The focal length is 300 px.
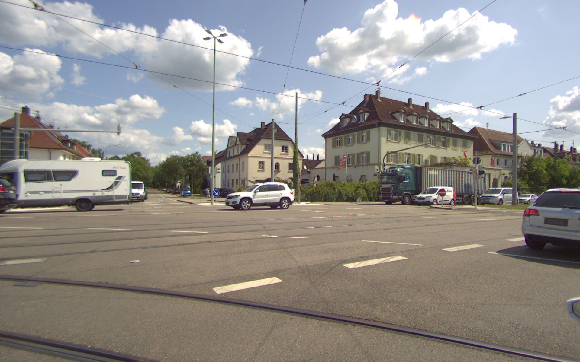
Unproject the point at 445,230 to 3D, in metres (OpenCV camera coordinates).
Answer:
(4.81, 1.42, 9.31)

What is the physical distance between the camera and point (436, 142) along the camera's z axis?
46.9 metres

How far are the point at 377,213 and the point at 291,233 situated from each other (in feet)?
26.4

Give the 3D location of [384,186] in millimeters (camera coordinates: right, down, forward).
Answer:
(9133, 313, 29436)

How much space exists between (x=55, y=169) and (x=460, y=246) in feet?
63.0

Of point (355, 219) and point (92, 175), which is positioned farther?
point (92, 175)

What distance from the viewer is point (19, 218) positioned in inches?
430

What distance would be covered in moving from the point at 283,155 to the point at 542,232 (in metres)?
49.0

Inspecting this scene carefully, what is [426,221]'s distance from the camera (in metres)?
12.0

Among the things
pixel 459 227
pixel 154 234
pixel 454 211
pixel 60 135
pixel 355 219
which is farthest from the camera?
pixel 60 135

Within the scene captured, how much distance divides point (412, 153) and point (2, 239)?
44.8m

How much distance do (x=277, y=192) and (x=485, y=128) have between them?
61519 millimetres

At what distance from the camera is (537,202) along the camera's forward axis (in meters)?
6.10

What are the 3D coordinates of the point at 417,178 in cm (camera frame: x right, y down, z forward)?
(1276, -44, 3017)

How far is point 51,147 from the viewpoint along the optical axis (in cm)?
3921

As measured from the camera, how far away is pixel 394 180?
28.3 meters

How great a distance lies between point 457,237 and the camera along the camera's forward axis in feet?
26.1

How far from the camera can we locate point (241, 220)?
1159 centimetres

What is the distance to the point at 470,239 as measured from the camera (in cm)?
778

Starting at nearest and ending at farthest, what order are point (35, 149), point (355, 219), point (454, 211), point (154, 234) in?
1. point (154, 234)
2. point (355, 219)
3. point (454, 211)
4. point (35, 149)

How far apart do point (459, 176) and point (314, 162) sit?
1121 inches

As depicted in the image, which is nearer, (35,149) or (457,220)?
(457,220)

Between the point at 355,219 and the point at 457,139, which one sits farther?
the point at 457,139
